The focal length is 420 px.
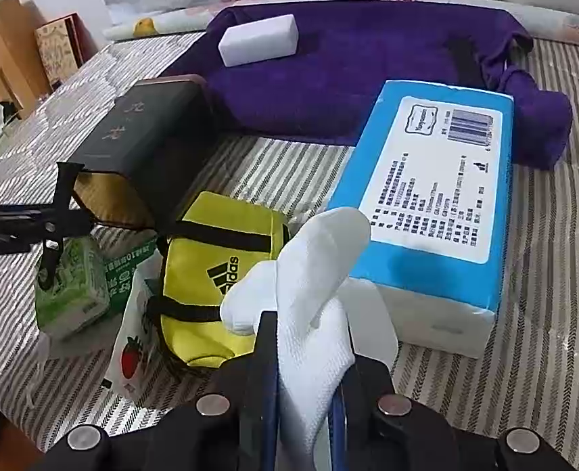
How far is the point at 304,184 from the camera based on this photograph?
304 mm

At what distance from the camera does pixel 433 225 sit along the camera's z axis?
7.11 inches

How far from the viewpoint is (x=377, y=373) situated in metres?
0.09

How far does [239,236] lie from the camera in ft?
0.81

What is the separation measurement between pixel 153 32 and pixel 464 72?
46.0cm

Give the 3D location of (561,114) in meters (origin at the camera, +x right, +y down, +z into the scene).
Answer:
(0.184, -0.080, 0.230)

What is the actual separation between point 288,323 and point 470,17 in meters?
0.41

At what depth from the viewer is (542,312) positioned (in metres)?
0.20

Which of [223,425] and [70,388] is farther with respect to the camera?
[70,388]

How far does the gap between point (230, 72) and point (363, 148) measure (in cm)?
25.9

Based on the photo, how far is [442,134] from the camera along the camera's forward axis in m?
0.22

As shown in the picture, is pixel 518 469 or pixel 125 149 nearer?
pixel 518 469

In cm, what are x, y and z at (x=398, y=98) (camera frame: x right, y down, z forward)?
(6.9, -8.6, 24.7)

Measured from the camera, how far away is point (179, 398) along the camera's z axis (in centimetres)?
21.8

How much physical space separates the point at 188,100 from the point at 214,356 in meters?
0.20

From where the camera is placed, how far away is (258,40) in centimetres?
40.5

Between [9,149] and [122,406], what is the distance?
1.461 ft

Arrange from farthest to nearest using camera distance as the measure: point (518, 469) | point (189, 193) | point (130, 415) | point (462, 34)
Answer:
1. point (462, 34)
2. point (189, 193)
3. point (130, 415)
4. point (518, 469)

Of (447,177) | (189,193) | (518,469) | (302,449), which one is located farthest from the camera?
(189,193)

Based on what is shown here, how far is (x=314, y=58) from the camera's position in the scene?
409 millimetres

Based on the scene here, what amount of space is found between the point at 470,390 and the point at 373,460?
14.6 cm

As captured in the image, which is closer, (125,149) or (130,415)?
(130,415)

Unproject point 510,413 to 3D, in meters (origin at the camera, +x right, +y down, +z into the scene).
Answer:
(0.109, 0.090, 0.173)
